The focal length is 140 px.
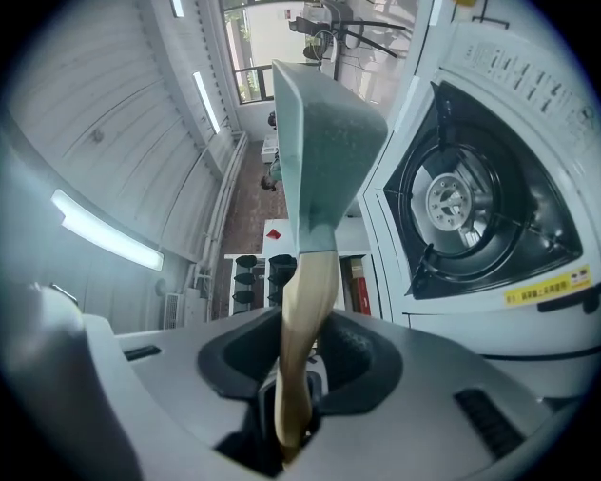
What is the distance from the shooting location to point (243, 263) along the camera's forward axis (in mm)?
1659

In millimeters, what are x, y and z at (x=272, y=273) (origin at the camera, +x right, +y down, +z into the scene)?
(-344, 410, 1724)

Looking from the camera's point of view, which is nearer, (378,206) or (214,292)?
(378,206)

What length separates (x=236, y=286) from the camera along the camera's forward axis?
162.3 cm

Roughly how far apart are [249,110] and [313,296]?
181.98 inches

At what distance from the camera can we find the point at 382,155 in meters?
0.357

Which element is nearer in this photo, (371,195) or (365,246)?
(371,195)

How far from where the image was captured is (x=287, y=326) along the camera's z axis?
87 mm

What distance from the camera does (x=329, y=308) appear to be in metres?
0.090

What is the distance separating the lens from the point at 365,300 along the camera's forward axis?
1.665 m

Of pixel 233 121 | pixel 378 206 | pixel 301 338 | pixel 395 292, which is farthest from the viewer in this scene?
pixel 233 121

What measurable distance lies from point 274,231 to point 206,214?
1759 millimetres

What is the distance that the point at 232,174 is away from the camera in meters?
2.906

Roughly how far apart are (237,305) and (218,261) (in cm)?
121.2

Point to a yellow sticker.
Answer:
[543,287]

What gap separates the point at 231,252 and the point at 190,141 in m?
2.184

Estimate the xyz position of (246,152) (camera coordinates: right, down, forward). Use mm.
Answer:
(-1531, -2489, 3572)

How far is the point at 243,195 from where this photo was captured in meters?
2.970
